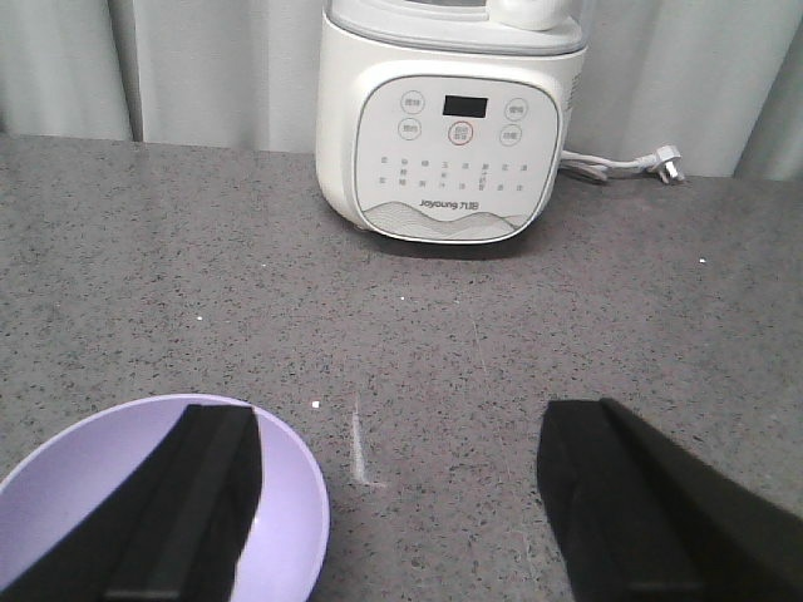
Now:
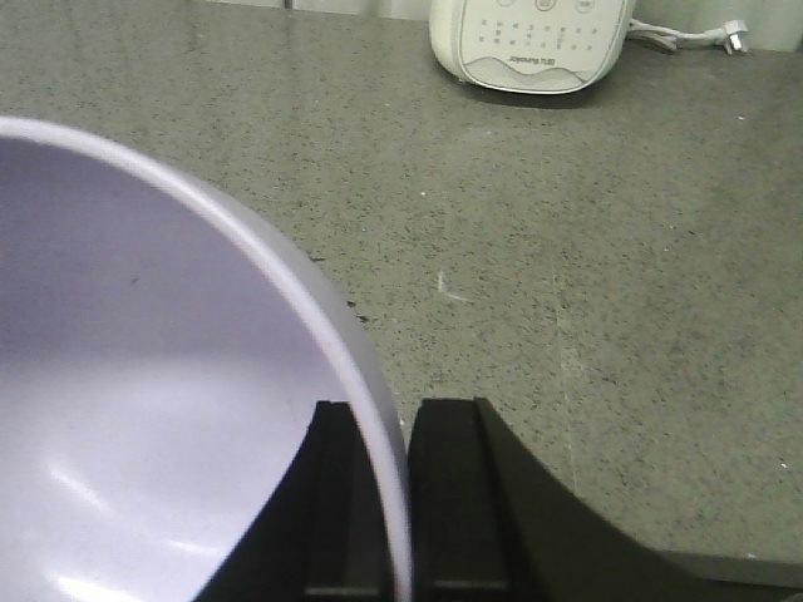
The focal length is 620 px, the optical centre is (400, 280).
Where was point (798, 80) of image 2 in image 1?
[748, 210]
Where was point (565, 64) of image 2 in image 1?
[491, 208]
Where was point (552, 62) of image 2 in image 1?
[475, 205]
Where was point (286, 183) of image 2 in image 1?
[97, 406]
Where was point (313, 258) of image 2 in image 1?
hidden
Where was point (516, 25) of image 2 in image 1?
[425, 163]
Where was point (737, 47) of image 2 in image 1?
[673, 174]
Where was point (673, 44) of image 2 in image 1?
[603, 174]
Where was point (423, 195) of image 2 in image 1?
[315, 406]
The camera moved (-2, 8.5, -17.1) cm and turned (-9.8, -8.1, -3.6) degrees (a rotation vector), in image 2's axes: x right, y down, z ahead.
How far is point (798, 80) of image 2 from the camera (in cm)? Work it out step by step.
In image 1: (748, 210)
Lens distortion: small
Corrected for the turn = (748, 210) rotated by (9.8, 8.1, 3.6) degrees = (897, 115)
Parallax in x = 897 - 798 = 99 px
Pixels from centre = 897 - 400 = 497 px
Depth = (focal length · move right - pixels from centre · move ahead) / parallax = (620 · (-2) - 497 · (-17.1)) / 99 = (-1240 - (-8498.7)) / 99 = 7258.7 / 99 = 73.3 cm
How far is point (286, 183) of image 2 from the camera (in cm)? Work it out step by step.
In image 1: (97, 406)
Lens distortion: small
Corrected for the turn = (97, 406) rotated by (9.8, 8.1, 3.6) degrees = (200, 279)
Parallax in y = 279 - 183 = 96 px
Pixels from centre = 279 - 280 = -1 px
Depth = (focal length · move down - pixels from centre · move ahead) / parallax = (620 · 8.5 - (-1) · (-17.1)) / 96 = (5270 - 17.1) / 96 = 5252.9 / 96 = 54.7 cm
